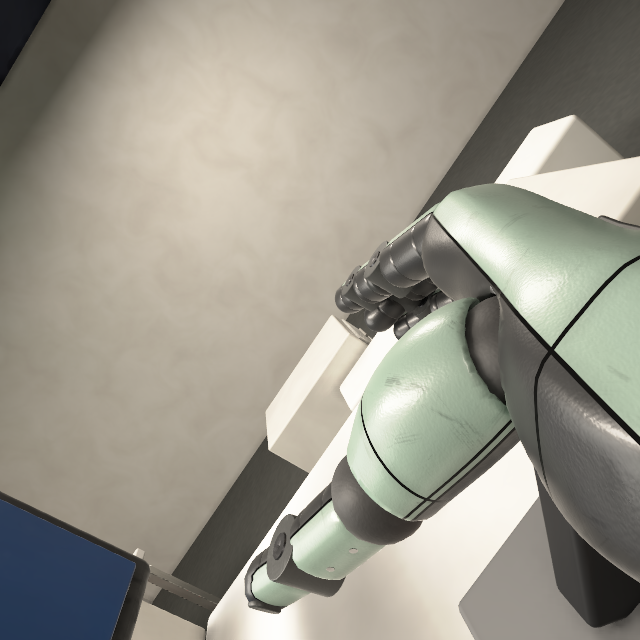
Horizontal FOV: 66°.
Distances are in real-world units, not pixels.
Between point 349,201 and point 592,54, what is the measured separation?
1.92 metres

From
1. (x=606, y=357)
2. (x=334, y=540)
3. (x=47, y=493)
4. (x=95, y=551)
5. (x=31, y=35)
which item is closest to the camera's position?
(x=606, y=357)

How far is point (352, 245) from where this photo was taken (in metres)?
4.19

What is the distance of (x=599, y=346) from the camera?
6.3 centimetres

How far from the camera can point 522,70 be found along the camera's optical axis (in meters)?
3.97

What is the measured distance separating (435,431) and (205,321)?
4.17 m

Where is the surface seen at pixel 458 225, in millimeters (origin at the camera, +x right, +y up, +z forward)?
(32, 22, 113)

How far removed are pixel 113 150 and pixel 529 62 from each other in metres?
3.37

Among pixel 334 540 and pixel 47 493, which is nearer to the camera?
pixel 334 540

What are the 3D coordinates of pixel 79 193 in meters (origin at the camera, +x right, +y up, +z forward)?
(-1.875, 0.986, 3.817)

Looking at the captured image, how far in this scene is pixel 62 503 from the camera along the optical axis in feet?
13.99

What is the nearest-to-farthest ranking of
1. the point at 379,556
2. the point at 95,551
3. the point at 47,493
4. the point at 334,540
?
the point at 334,540, the point at 379,556, the point at 95,551, the point at 47,493

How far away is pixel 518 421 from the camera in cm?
7.6

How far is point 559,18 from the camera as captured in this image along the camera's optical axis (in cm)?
390.1

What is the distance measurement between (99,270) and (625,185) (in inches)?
151.07

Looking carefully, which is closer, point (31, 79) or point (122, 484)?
point (31, 79)

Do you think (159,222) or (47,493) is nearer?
(159,222)

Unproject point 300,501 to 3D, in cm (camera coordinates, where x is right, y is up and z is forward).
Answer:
(-3.7, -34.7, 93.6)

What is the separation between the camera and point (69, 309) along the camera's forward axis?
13.021 feet

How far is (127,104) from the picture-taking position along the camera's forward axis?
3.75 m

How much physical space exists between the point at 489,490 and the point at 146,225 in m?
3.87

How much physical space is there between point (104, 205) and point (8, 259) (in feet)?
2.81

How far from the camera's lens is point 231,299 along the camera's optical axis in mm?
4134
